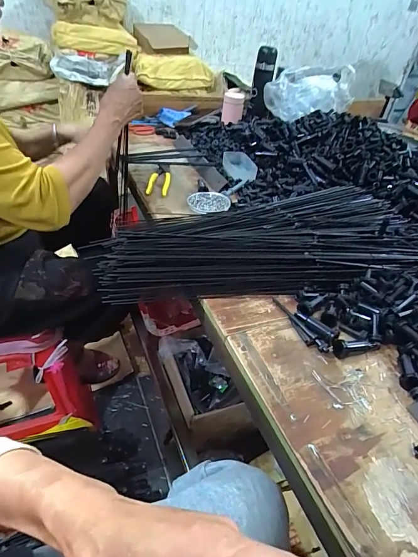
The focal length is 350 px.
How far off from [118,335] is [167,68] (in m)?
1.455

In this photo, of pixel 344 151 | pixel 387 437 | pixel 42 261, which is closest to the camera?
pixel 387 437

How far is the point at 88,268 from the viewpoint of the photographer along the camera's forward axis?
77.5 centimetres

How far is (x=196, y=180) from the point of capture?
822 mm

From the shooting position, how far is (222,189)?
2.578 ft

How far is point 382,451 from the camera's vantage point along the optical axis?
0.372 m

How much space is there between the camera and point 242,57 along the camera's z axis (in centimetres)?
244.6

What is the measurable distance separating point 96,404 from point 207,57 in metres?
2.328

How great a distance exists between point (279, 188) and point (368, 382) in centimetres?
49.1

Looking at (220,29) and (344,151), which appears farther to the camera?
(220,29)

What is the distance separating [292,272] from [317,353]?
0.139 meters

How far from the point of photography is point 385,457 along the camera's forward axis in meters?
0.367

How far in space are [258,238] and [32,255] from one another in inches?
19.23

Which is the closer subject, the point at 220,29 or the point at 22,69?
the point at 22,69

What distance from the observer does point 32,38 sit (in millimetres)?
1671

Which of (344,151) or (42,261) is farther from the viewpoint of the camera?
(344,151)

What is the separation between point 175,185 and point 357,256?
0.426 m

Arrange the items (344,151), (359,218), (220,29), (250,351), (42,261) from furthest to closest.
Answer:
1. (220,29)
2. (344,151)
3. (42,261)
4. (359,218)
5. (250,351)

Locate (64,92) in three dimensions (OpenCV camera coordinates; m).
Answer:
(-0.749, -0.964, 1.817)

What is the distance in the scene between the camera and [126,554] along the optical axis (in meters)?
0.175

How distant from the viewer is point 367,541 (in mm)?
306

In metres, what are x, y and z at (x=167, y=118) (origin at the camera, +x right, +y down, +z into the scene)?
(-0.129, -0.504, 1.103)

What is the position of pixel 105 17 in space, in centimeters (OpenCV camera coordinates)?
(-54.4, -136.5, 183.7)
